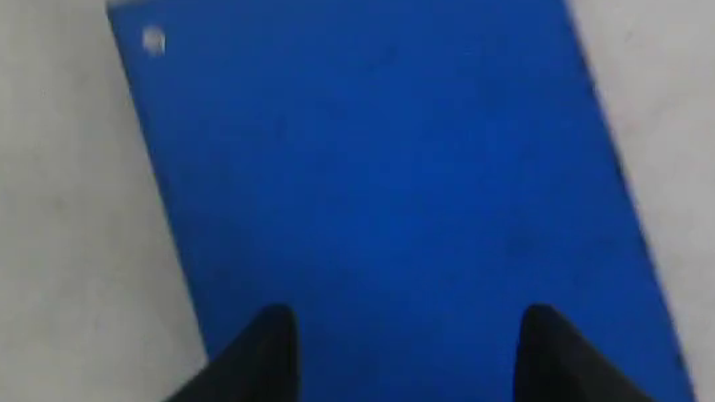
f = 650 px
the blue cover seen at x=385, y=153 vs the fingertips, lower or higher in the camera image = higher
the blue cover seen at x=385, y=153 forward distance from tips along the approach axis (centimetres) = 9
